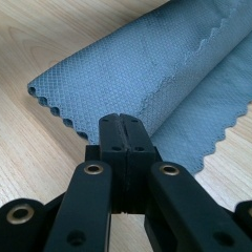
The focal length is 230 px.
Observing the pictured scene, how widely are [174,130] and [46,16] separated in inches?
7.32

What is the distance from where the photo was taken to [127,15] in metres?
0.236

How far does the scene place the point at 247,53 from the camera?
0.203 metres

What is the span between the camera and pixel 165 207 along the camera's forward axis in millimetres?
62

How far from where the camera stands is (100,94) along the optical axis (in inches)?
4.61

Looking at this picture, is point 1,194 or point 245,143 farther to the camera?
point 245,143

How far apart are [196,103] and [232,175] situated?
0.179 ft

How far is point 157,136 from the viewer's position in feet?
0.457

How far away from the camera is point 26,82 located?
171mm

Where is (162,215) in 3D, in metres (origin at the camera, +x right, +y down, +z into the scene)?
(0.010, 0.026, 0.068)

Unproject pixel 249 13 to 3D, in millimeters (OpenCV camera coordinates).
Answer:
(101, -93, 200)

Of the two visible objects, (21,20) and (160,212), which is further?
(21,20)

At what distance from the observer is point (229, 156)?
0.466 ft

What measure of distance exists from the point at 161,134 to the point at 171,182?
0.242 feet

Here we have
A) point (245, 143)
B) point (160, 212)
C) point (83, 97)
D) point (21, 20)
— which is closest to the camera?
point (160, 212)

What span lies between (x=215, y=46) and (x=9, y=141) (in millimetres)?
161

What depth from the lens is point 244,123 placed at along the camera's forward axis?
15.7cm
